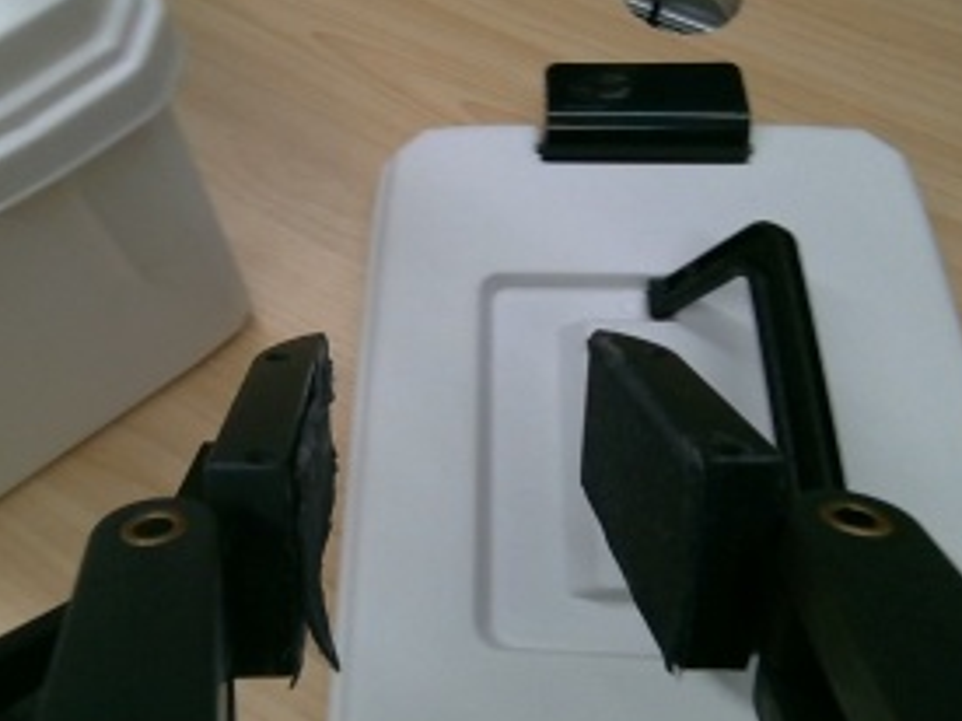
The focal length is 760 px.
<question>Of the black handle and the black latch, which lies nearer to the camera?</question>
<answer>the black handle</answer>
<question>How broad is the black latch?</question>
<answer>3.4 cm</answer>
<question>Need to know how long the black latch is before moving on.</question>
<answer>6.6 cm</answer>
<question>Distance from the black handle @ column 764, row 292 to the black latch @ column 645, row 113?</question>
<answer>9.5 cm</answer>
